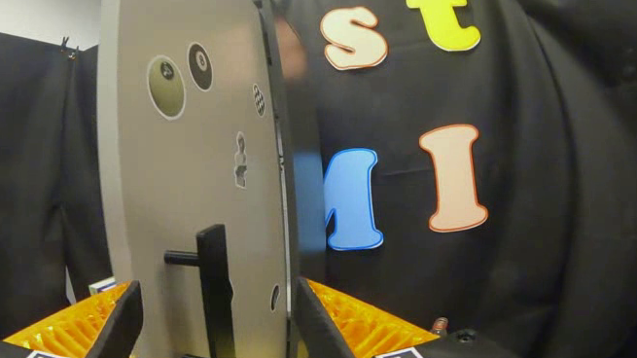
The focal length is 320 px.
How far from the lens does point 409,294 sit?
80.8 centimetres

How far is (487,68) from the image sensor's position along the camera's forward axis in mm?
749

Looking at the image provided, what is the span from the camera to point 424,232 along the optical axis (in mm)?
801

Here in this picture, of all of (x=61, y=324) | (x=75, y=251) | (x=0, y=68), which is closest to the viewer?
(x=61, y=324)

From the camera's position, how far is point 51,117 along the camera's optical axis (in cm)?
88.0

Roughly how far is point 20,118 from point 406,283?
55.29 inches

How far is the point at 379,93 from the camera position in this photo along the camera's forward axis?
0.813m

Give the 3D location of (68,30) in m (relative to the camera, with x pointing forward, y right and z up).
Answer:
(1.085, -1.220, 0.891)

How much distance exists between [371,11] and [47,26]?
1485mm

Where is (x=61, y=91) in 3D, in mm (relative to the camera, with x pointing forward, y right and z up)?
(927, -1007, 405)

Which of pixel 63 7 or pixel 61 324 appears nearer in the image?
pixel 61 324

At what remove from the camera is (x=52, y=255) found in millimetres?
856

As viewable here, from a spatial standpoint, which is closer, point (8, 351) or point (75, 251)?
point (8, 351)

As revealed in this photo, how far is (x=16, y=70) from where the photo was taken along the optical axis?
0.690 m

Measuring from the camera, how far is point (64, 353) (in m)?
0.064

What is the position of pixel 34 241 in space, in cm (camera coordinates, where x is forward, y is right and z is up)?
(78.6, -98.3, -29.2)

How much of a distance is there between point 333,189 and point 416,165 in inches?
9.06

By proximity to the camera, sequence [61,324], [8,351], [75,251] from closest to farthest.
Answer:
[8,351], [61,324], [75,251]

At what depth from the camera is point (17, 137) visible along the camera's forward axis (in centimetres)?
72.8

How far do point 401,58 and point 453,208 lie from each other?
0.465 meters

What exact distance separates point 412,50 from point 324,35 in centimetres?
25.7

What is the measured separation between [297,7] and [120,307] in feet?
3.248

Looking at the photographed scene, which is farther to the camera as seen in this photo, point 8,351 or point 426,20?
point 426,20
